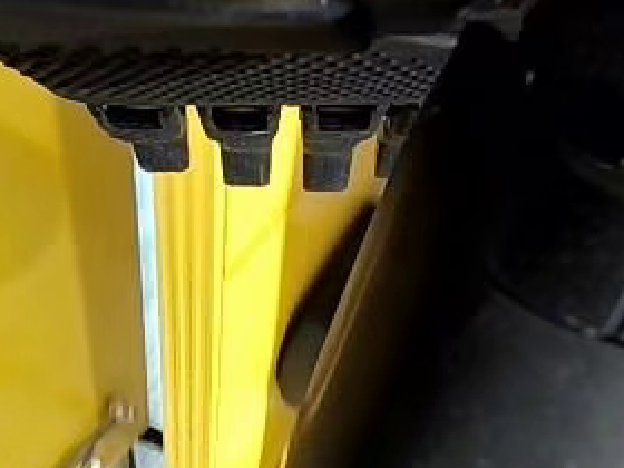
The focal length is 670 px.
The depth at pixel column 578, row 451 is 7cm.
The depth at pixel column 402, row 429 is 7cm.
The depth at pixel column 183, row 50 is 8cm.
The depth at pixel column 404, row 241 is 7cm.
The depth at pixel column 371, row 408 is 7cm.
